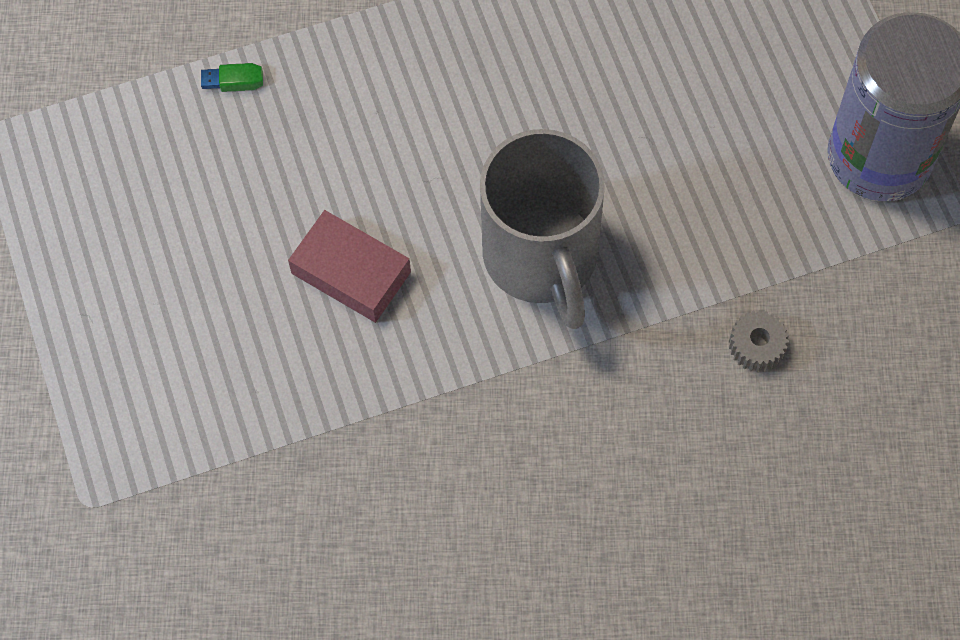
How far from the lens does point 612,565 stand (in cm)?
112.4

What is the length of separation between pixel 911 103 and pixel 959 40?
0.166ft

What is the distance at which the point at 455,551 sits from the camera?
1.128m

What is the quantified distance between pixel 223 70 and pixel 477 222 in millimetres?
191

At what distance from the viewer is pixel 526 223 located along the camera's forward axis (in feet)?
3.941

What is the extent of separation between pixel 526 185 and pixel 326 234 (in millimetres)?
125

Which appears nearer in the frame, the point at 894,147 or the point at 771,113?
the point at 894,147

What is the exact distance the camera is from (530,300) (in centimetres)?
118.3

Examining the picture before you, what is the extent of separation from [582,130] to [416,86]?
0.360 feet

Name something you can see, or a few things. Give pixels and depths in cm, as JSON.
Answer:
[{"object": "gear", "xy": [758, 329], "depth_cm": 116.5}, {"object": "block", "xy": [350, 266], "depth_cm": 117.4}]

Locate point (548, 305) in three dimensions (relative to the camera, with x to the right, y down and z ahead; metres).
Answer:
(0.042, -0.009, 1.185)

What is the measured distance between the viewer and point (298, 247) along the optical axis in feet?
3.870

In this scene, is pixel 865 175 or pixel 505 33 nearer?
pixel 865 175

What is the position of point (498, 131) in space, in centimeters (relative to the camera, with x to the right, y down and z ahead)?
(1.2, -11.9, 123.0)

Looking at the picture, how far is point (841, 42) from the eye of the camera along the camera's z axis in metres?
1.250

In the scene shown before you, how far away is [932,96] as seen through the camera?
1097mm

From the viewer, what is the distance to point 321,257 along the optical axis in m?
1.177
